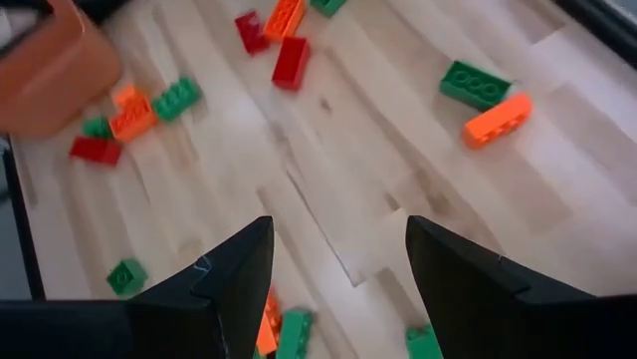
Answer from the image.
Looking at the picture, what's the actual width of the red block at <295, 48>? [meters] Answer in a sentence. It measures about 0.035 meters.
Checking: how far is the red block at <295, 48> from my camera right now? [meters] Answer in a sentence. The depth is 0.405 meters.
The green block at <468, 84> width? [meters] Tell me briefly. Probably around 0.036 meters.
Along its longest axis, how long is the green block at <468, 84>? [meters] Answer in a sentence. It comes to about 0.063 meters.
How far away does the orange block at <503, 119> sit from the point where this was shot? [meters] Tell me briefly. Estimated at 0.314 meters.
